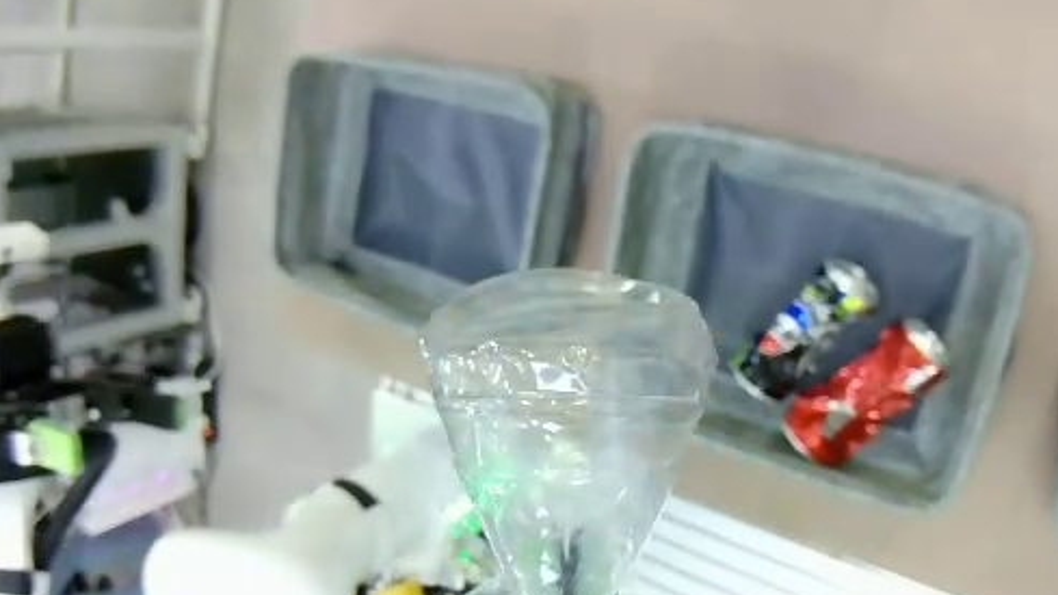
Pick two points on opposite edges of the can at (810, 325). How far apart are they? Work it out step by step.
Actual size ~ 12.3 cm
Edges: (748, 390), (864, 270)
Size in the image = sqrt((864 - 748)**2 + (390 - 270)**2) = 167 px
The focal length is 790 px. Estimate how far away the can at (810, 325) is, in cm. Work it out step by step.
Distance = focal length * actual size / size in the image = 790 * 12.3 / 167 = 58.2 cm
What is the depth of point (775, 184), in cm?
56.4
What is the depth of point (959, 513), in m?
0.561
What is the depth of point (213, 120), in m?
2.166
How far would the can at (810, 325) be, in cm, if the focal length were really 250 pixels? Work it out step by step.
Distance = focal length * actual size / size in the image = 250 * 12.3 / 167 = 18.4 cm
